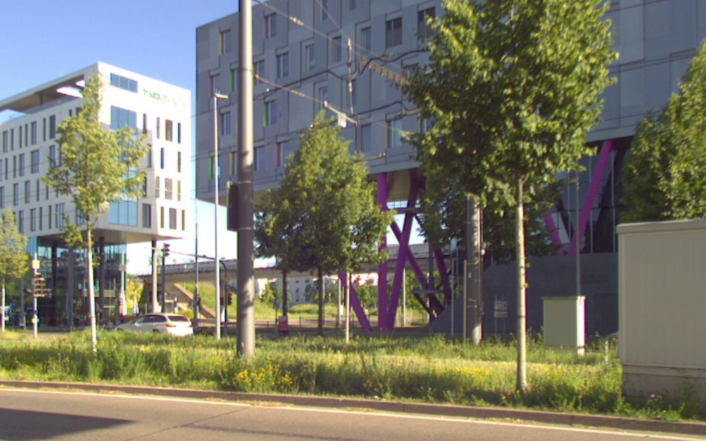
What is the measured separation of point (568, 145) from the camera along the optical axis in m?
10.4

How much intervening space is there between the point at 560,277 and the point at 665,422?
40053 millimetres

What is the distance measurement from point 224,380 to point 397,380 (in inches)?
116

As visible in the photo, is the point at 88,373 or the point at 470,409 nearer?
the point at 470,409

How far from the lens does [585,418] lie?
8.05 meters

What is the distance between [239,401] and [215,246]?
19.0m

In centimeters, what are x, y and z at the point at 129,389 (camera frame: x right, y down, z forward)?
(-356, 261, 1069)

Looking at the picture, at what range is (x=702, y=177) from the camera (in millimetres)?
18753

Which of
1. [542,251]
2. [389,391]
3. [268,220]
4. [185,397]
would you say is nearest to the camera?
[389,391]

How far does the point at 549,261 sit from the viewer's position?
155ft

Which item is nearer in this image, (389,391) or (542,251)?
(389,391)

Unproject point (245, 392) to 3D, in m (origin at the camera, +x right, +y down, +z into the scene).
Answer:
(-1.59, 2.46, 10.10)

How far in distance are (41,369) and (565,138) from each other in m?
10.1

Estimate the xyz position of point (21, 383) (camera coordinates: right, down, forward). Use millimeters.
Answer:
(-5851, 2780, 11585)

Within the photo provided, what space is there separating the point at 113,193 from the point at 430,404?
1032 centimetres

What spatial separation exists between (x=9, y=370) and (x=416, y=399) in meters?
8.80

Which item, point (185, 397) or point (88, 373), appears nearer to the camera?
point (185, 397)

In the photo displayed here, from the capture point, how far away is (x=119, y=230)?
76.4 meters

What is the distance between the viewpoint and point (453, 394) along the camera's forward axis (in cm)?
912

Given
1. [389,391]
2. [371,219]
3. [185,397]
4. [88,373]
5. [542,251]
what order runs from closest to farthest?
[389,391]
[185,397]
[88,373]
[371,219]
[542,251]

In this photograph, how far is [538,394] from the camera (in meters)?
9.08

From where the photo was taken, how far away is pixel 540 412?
8296mm

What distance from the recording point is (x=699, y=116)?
19837mm
